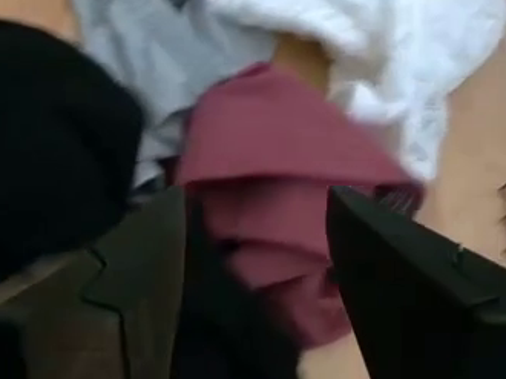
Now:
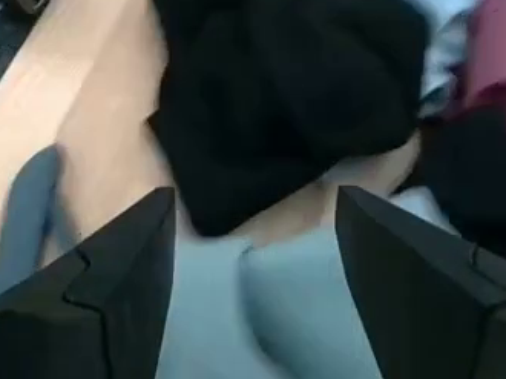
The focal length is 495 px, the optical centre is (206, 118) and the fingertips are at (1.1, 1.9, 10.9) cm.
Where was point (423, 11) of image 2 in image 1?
[145, 106]
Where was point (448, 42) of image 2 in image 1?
[164, 137]
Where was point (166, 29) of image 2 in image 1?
out of view
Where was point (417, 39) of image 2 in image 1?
[133, 132]
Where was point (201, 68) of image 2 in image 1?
out of view
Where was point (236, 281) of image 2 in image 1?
out of view
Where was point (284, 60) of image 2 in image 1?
out of view
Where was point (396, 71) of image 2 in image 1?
[105, 164]
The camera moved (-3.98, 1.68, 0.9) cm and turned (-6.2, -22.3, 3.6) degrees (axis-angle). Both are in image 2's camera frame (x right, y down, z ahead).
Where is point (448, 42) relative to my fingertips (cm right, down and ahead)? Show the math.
Match in image 1: (164, 137)
Lens distortion: small
With the camera's turn undone = (164, 137) rotated by (6.2, 22.3, -3.6) degrees = (361, 79)
Disparity in x = 361 − 448 = -87 px
Pixels from centre = 361 − 206 = 155 px
Depth = (focal length × move right − pixels from centre × move ahead) / disparity = (495 × (-3.98) − 155 × 0.9) / (-87) = (-1970.1 − 139.5) / (-87) = -2109.6 / (-87) = 24.2 cm
Right of the camera = (x − centre x) × depth / focal length = (448 − 206) × 24.2 / 495 = 11.8 cm
Down from the camera = (y − centre y) × depth / focal length = (42 − 118) × 24.2 / 495 = -3.7 cm
From the fingertips = (right, down, depth) − fingertips = (11.8, -3.7, 24.2) − (1.1, 1.9, 10.9) = (10.7, -5.6, 13.3) cm
Would closing now pinch that exact spot? no
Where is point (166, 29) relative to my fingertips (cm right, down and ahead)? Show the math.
Match in image 1: out of view, so can't triangulate
Depth ≈ 26.2 cm
Right of the camera = (x − centre x) × depth / focal length = (166 − 206) × 26.2 / 495 = -2.1 cm
Down from the camera = (y − centre y) × depth / focal length = (29 − 118) × 26.2 / 495 = -4.7 cm
From the fingertips = (right, down, depth) − fingertips = (-2.1, -4.7, 26.2) − (1.1, 1.9, 10.9) = (-3.2, -6.6, 15.3) cm
Would closing now pinch that exact spot? no
